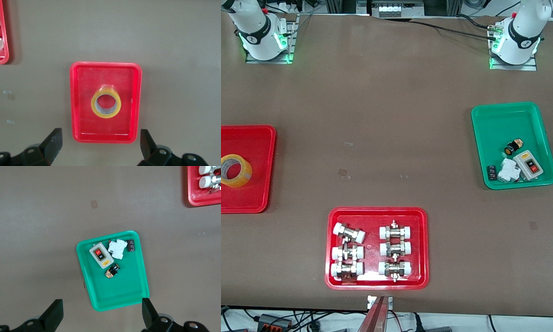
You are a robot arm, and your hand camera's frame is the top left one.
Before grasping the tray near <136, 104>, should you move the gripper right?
yes
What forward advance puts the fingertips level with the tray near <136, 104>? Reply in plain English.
In the gripper's forward direction, the gap from the tips to the tray near <136, 104> measures 35.7 cm.
